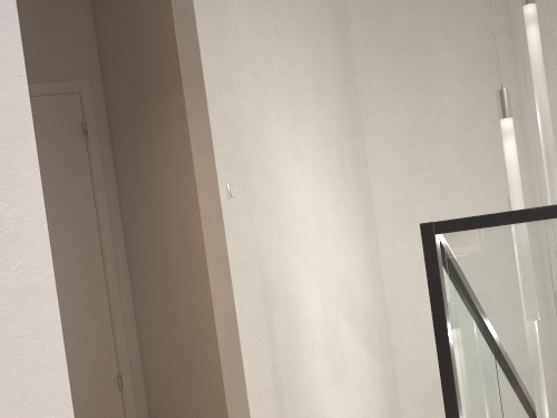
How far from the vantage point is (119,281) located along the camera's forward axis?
5.81 metres

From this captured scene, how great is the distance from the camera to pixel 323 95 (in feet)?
19.3

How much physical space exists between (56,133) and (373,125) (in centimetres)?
208

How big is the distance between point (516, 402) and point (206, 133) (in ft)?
5.75

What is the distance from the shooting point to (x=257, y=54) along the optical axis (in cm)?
505

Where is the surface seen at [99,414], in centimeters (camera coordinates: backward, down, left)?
(-569, 120, 105)

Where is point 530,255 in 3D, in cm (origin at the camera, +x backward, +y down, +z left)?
(-373, 18, -93)

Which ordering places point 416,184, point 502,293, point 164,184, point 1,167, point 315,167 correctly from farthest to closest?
point 416,184
point 315,167
point 164,184
point 502,293
point 1,167

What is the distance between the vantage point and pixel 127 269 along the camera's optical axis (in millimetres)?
5838

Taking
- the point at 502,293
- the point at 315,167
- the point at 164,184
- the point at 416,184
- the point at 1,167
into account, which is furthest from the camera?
the point at 416,184

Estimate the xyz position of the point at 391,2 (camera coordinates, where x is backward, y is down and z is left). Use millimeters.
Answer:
(-6677, -1349, -736)

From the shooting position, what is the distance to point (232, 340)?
14.4 ft

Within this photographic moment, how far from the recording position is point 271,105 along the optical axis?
5118 millimetres

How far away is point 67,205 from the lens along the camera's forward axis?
5.74 metres

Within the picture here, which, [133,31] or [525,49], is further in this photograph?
[525,49]

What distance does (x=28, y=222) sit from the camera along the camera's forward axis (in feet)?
3.77

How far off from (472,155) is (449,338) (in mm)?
3159

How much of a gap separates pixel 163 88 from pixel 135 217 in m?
1.03

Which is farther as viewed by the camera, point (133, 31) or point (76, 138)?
point (76, 138)

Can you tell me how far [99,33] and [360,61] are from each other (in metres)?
1.74

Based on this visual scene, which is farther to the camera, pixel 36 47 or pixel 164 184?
pixel 36 47

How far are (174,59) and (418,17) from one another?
105 inches

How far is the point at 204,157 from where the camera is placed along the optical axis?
4.43m
